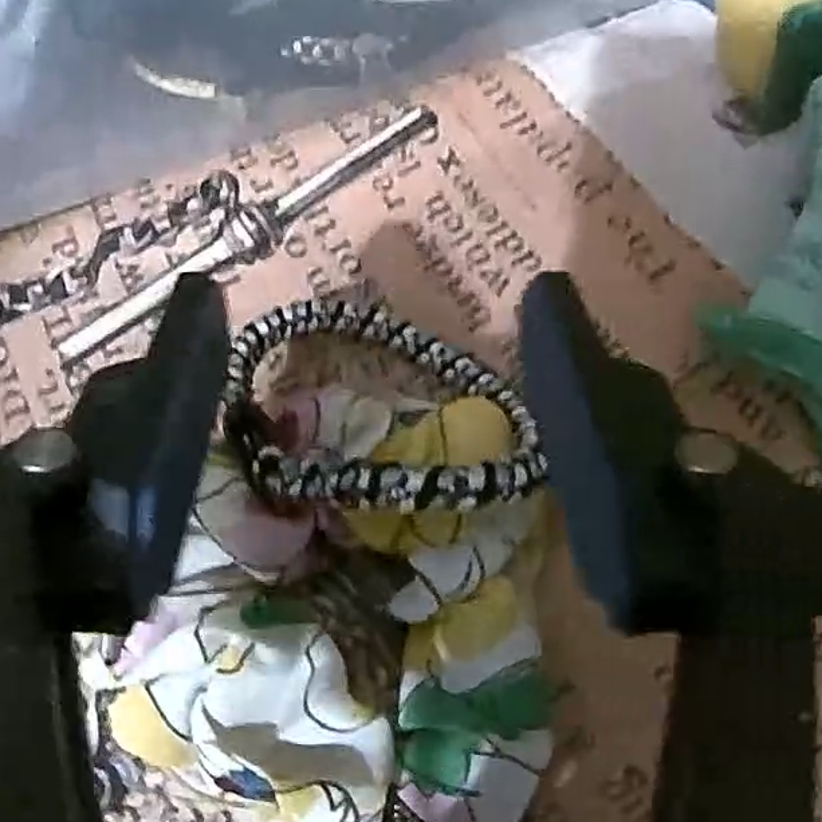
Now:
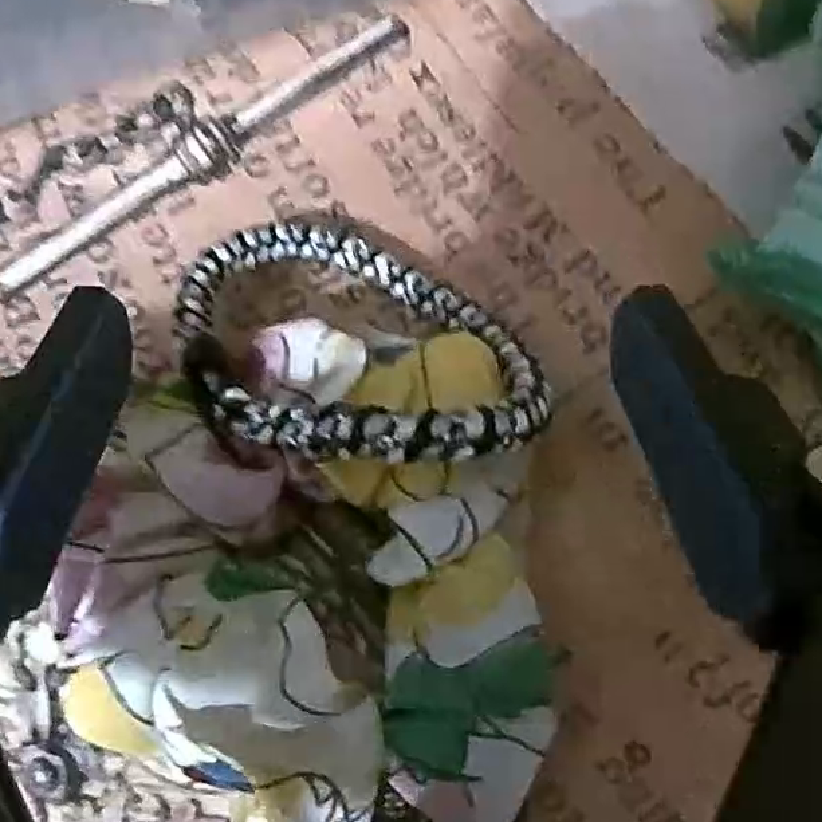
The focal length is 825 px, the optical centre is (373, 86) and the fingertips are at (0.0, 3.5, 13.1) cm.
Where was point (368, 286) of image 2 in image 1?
[397, 355]
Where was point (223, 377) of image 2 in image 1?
[260, 436]
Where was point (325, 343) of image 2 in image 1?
[353, 407]
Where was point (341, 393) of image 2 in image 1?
[365, 451]
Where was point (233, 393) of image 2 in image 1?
[269, 450]
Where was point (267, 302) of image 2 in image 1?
[306, 370]
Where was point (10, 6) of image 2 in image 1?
[69, 101]
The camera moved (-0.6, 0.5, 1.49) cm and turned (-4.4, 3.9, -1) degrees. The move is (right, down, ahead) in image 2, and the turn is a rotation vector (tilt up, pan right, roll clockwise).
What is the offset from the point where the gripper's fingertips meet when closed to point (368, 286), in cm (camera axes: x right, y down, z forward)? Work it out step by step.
Match in image 1: (397, 355)
Lens distortion: small
Without the rotation = (397, 355) rotated by (4.4, -3.9, 1) degrees = (337, 286)
Disparity in x = 337 - 368 = -31 px
Pixels from centre = 337 - 373 = -36 px
Depth = (focal length * move right - pixels from centre * move ahead) / disparity = (825 * (-0.6) - (-36) * 1.49) / (-31) = (-495 - (-53.64)) / (-31) = -441.36 / (-31) = 14.2 cm
Right of the camera = (x - centre x) * depth / focal length = (368 - 373) * 14.2 / 825 = -0.1 cm
Down from the camera = (y - centre y) * depth / focal length = (286 - 86) * 14.2 / 825 = 3.4 cm
From the fingertips = (right, down, depth) - fingertips = (-0.1, 3.4, 14.2) - (0.0, 3.5, 13.1) = (-0.1, -0.1, 1.1) cm
Would the fingertips close on that exact spot? maybe
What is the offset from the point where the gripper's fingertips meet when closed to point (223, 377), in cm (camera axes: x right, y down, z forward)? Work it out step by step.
Match in image 1: (260, 436)
Lens distortion: noticeable, but triangulation still works here
Without the rotation = (260, 436) rotated by (4.4, -3.9, 1) degrees = (201, 365)
Disparity in x = 201 - 223 = -22 px
Pixels from centre = 201 - 373 = -172 px
Depth = (focal length * move right - pixels from centre * move ahead) / disparity = (825 * (-0.6) - (-172) * 1.49) / (-22) = (-495 - (-256.28)) / (-22) = -238.72 / (-22) = 10.9 cm
Right of the camera: about -2.1 cm
Down from the camera: about 4.1 cm
From the fingertips = (right, down, depth) - fingertips = (-2.1, 4.1, 10.9) - (0.0, 3.5, 13.1) = (-2.1, 0.6, -2.2) cm
Would the fingertips close on that exact spot? maybe
